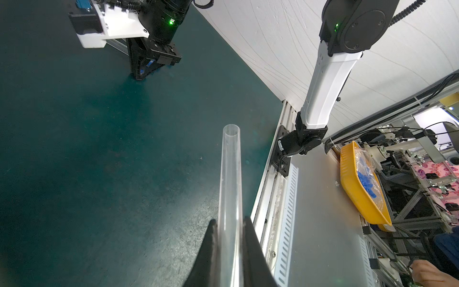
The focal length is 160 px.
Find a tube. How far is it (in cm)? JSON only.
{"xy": [227, 227], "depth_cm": 8.8}
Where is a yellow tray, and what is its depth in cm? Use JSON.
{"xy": [376, 217], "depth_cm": 62.7}
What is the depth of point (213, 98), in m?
0.458
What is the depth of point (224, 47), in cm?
63.9
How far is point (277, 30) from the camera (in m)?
0.633
